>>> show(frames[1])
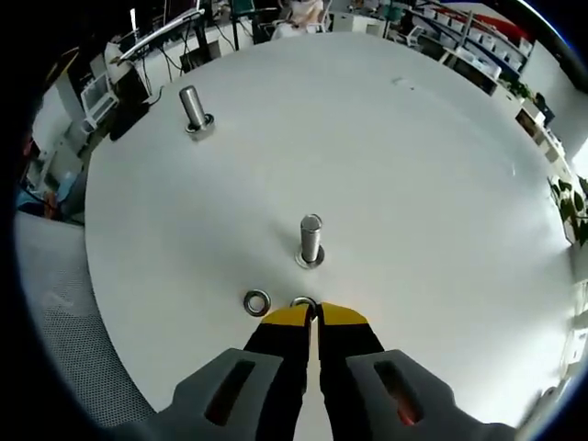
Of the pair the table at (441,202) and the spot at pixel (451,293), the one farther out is the table at (441,202).
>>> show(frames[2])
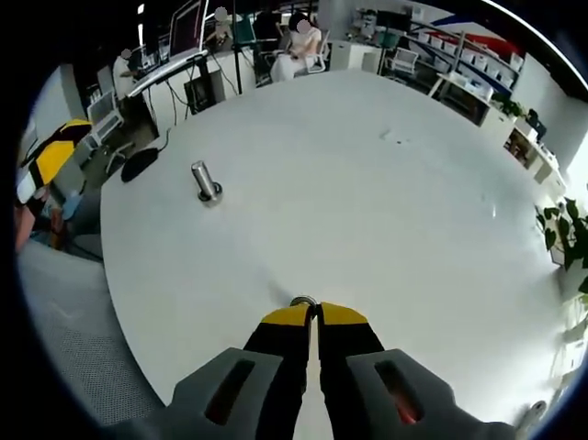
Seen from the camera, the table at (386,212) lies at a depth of 25.1 centimetres.
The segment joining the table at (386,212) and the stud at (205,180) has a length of 24.0 centimetres.
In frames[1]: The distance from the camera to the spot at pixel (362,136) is 19.3 centimetres.
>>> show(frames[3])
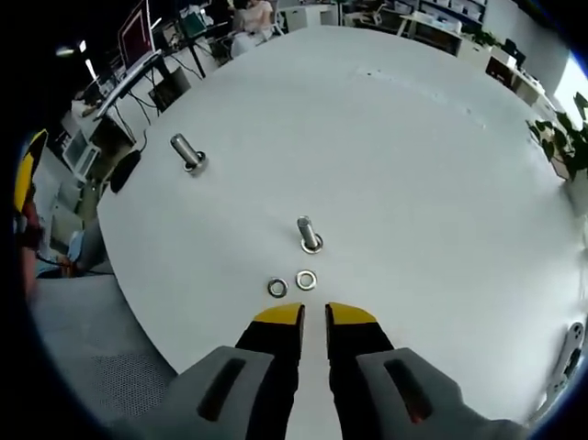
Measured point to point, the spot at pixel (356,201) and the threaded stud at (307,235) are 7.6 centimetres apart.
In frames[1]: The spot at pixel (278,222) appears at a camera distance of 14.6 centimetres.
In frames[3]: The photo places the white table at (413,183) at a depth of 19.7 centimetres.
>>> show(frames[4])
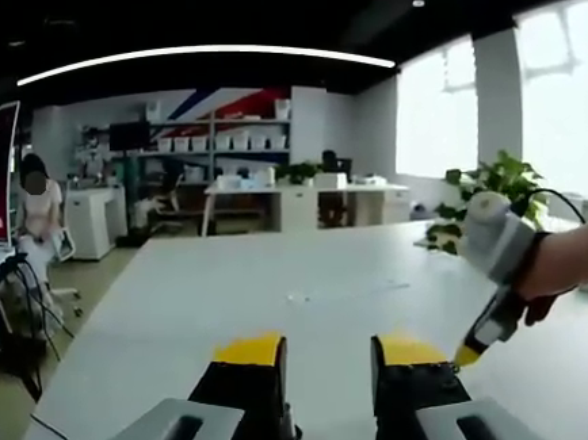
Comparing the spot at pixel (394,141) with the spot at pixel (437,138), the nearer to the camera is the spot at pixel (437,138).
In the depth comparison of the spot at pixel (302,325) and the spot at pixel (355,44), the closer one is the spot at pixel (302,325).
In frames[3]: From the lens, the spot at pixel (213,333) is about 15.4 centimetres away.
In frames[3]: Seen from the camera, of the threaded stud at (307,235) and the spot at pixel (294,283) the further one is the spot at pixel (294,283).
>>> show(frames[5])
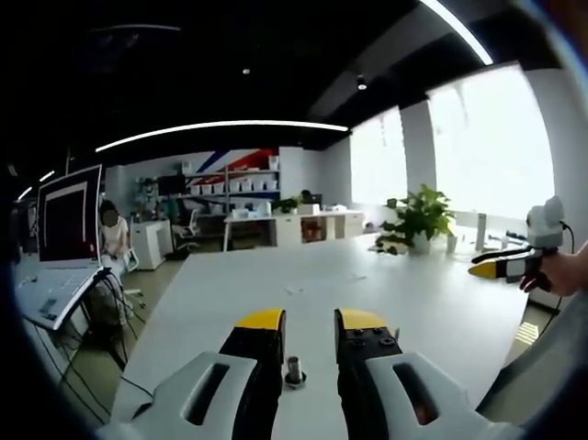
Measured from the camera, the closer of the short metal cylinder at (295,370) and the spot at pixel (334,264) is the short metal cylinder at (295,370).
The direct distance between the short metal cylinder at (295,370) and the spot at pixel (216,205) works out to 570.6 centimetres.
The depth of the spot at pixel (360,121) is 391.3 centimetres.
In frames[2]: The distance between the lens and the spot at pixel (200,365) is 13.3 centimetres.
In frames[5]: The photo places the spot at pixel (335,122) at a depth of 432.6 centimetres.
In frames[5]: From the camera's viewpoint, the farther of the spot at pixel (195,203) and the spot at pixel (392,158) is the spot at pixel (195,203).
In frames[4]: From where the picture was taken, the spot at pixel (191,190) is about 548.1 centimetres away.
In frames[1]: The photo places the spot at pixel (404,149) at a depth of 18.9 centimetres.
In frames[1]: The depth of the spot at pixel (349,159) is 17.6 centimetres.
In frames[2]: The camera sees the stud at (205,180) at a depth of 21.2 centimetres.
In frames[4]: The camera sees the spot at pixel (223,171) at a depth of 558.2 centimetres.
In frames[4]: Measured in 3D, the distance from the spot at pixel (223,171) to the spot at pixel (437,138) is 398.8 centimetres.
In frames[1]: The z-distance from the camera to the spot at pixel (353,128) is 19.8 centimetres.
